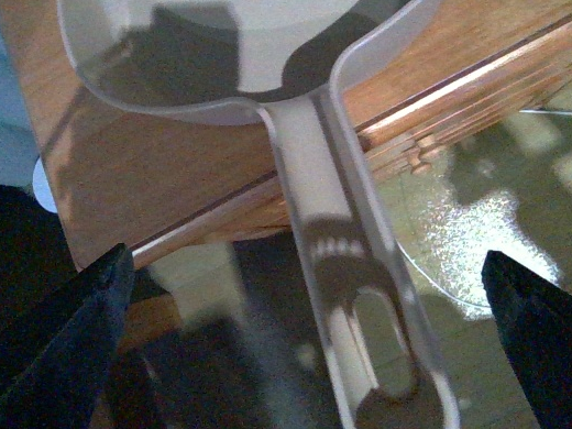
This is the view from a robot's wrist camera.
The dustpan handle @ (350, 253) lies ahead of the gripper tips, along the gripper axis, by 32mm.
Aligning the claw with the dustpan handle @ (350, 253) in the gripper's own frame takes 18mm right and 25mm down.
